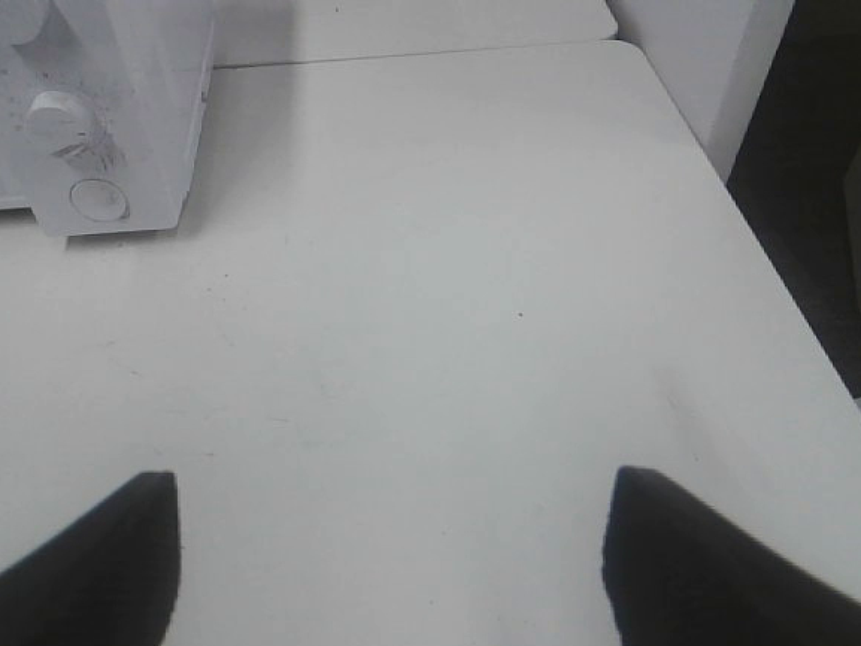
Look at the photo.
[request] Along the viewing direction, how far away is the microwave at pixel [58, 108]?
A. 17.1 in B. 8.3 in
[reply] A
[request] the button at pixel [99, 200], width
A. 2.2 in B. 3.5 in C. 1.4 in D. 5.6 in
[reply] C
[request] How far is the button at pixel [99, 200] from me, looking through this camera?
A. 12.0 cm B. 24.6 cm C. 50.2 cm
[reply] C
